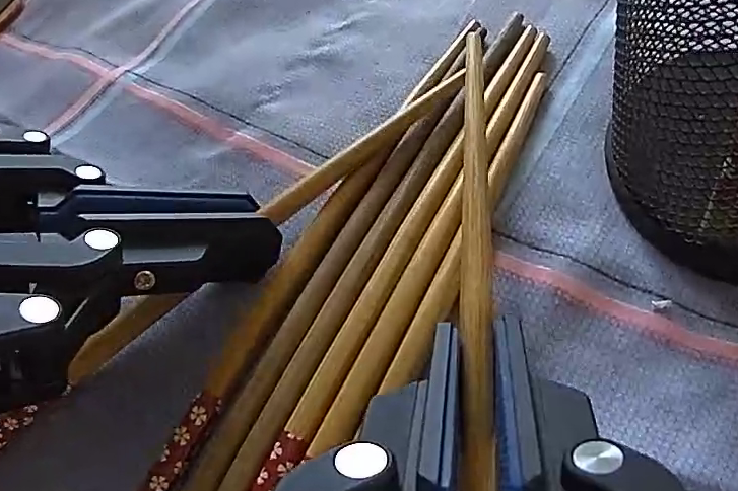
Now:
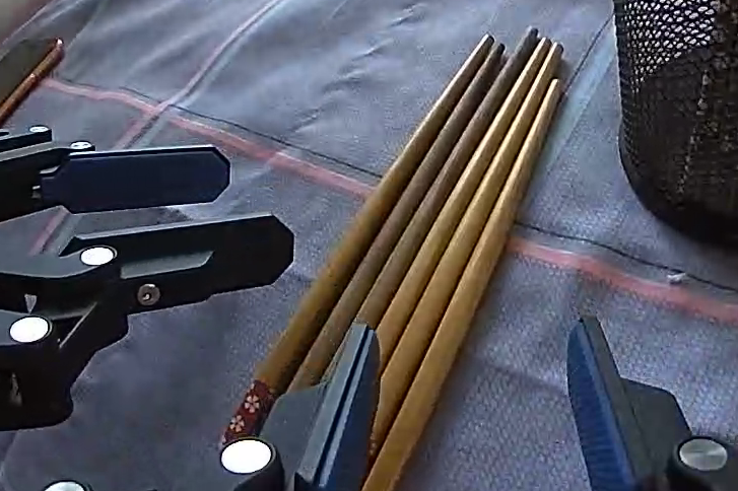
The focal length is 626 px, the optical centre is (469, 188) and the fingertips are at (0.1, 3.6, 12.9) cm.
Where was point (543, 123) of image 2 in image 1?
[525, 120]
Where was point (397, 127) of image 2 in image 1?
[364, 112]
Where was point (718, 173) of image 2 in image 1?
[710, 194]
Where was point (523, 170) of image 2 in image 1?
[501, 172]
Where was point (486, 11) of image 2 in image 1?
out of view
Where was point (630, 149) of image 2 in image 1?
[618, 159]
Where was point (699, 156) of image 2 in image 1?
[692, 173]
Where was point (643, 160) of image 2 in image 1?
[631, 172]
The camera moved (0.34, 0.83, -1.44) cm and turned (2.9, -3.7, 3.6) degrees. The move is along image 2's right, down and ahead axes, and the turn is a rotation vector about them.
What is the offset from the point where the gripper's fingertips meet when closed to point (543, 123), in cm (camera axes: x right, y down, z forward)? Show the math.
Match in image 1: (525, 120)
Lens distortion: small
Without the rotation = (525, 120) rotated by (-2.9, 3.7, -3.6) degrees = (562, 147)
Parallax in y = 147 - 123 = 24 px
Pixels from centre = 147 - 188 = -41 px
Depth = (focal length * move down - pixels from centre * move ahead) / parallax = (626 * 0.83 - (-41) * (-1.44)) / 24 = (519.58 - 59.04) / 24 = 460.54 / 24 = 19.2 cm
Right of the camera = (x - centre x) * depth / focal length = (543 - 469) * 19.2 / 626 = 2.3 cm
Down from the camera = (y - centre y) * depth / focal length = (123 - 188) * 19.2 / 626 = -2.0 cm
Offset = (right, down, depth) - fingertips = (2.3, -2.0, 19.2) - (0.1, 3.6, 12.9) = (2.2, -5.6, 6.3) cm
Between the fingers? no
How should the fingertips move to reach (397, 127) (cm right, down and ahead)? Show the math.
Match in image 1: (364, 112)
Lens distortion: small
Without the rotation = (364, 112) rotated by (-2.9, 3.7, -3.6) degrees = (402, 150)
Parallax in y = 150 - 127 = 23 px
Pixels from centre = 150 - 188 = -38 px
Depth = (focal length * move down - pixels from centre * move ahead) / parallax = (626 * 0.83 - (-38) * (-1.44)) / 23 = (519.58 - 54.72) / 23 = 464.86 / 23 = 20.2 cm
Right of the camera = (x - centre x) * depth / focal length = (397 - 469) * 20.2 / 626 = -2.3 cm
Down from the camera = (y - centre y) * depth / focal length = (127 - 188) * 20.2 / 626 = -2.0 cm
Offset = (right, down, depth) - fingertips = (-2.3, -2.0, 20.2) - (0.1, 3.6, 12.9) = (-2.4, -5.6, 7.3) cm
Between the fingers? no
